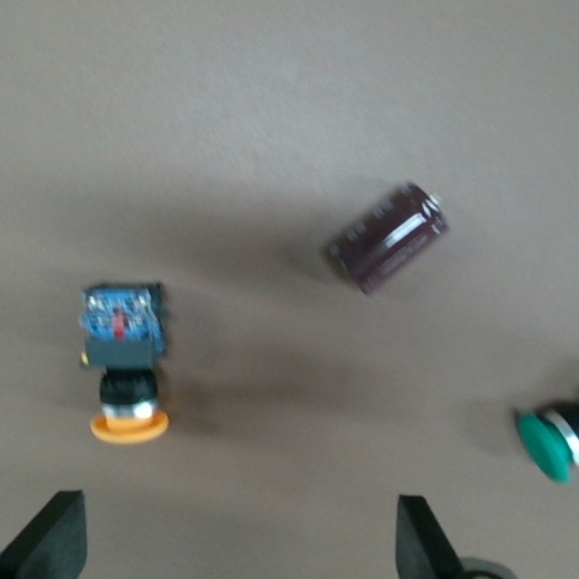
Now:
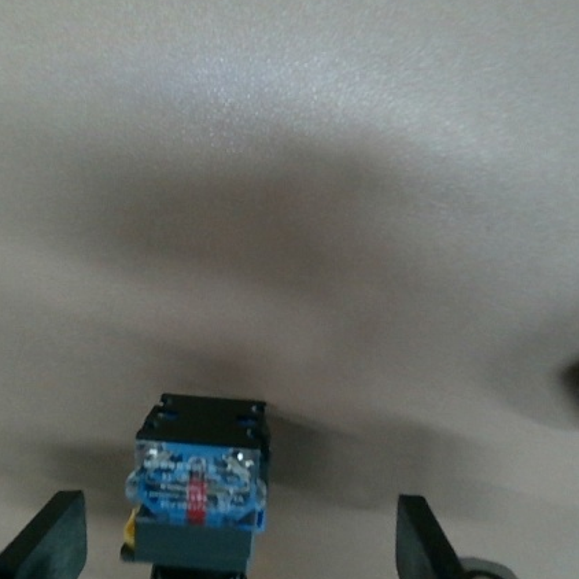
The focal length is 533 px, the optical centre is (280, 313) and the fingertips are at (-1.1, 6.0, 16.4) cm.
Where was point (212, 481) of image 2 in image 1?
[126, 314]
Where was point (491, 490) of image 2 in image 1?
[299, 325]
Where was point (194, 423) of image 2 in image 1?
[114, 284]
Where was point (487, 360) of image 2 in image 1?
[286, 249]
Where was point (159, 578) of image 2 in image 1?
[104, 381]
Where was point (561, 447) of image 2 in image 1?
[331, 292]
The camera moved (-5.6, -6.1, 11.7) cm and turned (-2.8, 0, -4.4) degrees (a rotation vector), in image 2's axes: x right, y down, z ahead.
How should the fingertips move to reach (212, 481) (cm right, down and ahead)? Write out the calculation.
Match in image 1: (126, 314)
Lens distortion: small
Corrected for the turn = (126, 314) rotated by (2.8, 0, 4.4) degrees = (127, 276)
Parallax in y = 276 - 481 = -205 px
Pixels from centre = 276 - 313 = -37 px
Depth = (focal length * move down - pixels from centre * move ahead) / parallax = (533 * (-6.1) - (-37) * 11.7) / (-205) = (-3251.3 - (-432.9)) / (-205) = -2818.4 / (-205) = 13.7 cm
Right of the camera = (x - centre x) * depth / focal length = (212 - 280) * 13.7 / 533 = -1.7 cm
Down from the camera = (y - centre y) * depth / focal length = (481 - 313) * 13.7 / 533 = 4.3 cm
From the fingertips = (right, down, depth) - fingertips = (-1.7, 4.3, 13.7) - (-1.1, 6.0, 16.4) = (-0.6, -1.7, -2.7) cm
Would closing now pinch that exact spot? no
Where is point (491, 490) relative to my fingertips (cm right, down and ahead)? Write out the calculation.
Match in image 1: (299, 325)
Lens distortion: small
Corrected for the turn = (299, 325) rotated by (2.8, 0, 4.4) degrees = (299, 300)
Parallax in x = 299 - 491 = -192 px
Pixels from centre = 299 - 280 = 19 px
Depth = (focal length * move right - pixels from centre * move ahead) / parallax = (533 * (-5.6) - 19 * 11.7) / (-192) = (-2984.8 - 222.3) / (-192) = -3207.1 / (-192) = 16.7 cm
Right of the camera = (x - centre x) * depth / focal length = (491 - 280) * 16.7 / 533 = 6.6 cm
Down from the camera = (y - centre y) * depth / focal length = (490 - 313) * 16.7 / 533 = 5.5 cm
From the fingertips = (right, down, depth) - fingertips = (6.6, 5.5, 16.7) - (-1.1, 6.0, 16.4) = (7.7, -0.5, 0.3) cm
Would closing now pinch that exact spot? no
